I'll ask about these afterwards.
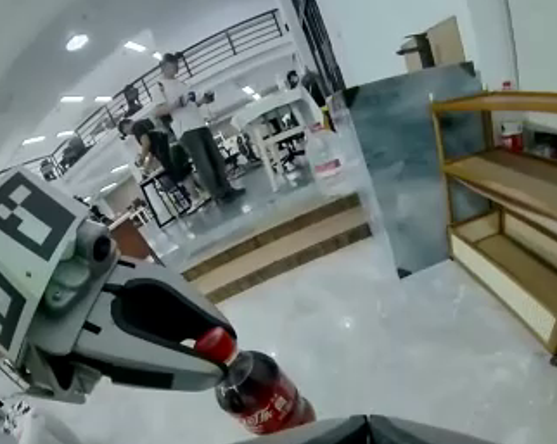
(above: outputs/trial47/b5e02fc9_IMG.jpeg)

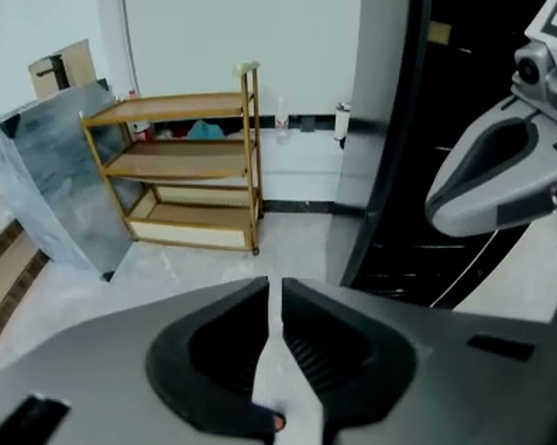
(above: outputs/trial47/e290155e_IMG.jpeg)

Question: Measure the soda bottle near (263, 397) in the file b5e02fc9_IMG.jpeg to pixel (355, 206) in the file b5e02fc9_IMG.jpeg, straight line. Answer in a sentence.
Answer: A string stretched from the soda bottle near (263, 397) in the file b5e02fc9_IMG.jpeg to pixel (355, 206) in the file b5e02fc9_IMG.jpeg would measure 185.6 cm.

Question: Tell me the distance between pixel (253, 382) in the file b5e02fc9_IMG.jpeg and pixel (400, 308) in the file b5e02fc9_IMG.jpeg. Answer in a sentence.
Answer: From pixel (253, 382) in the file b5e02fc9_IMG.jpeg to pixel (400, 308) in the file b5e02fc9_IMG.jpeg it is 94.9 cm.

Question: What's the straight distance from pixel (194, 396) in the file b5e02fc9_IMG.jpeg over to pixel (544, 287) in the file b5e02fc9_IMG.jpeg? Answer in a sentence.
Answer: The distance from pixel (194, 396) in the file b5e02fc9_IMG.jpeg to pixel (544, 287) in the file b5e02fc9_IMG.jpeg is 154.8 cm.

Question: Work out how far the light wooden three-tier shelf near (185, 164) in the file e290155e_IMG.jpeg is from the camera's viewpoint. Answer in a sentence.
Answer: The light wooden three-tier shelf near (185, 164) in the file e290155e_IMG.jpeg appears at a camera distance of 82.1 cm.

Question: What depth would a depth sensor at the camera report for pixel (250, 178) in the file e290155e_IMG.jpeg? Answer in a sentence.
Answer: The z-distance from the camera to pixel (250, 178) in the file e290155e_IMG.jpeg is 77.2 cm.

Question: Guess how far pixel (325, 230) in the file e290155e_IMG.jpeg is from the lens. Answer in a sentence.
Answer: Pixel (325, 230) in the file e290155e_IMG.jpeg is at a depth of 116.6 cm.

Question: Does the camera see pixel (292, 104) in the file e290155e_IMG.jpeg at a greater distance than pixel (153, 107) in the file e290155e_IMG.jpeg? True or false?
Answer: True.

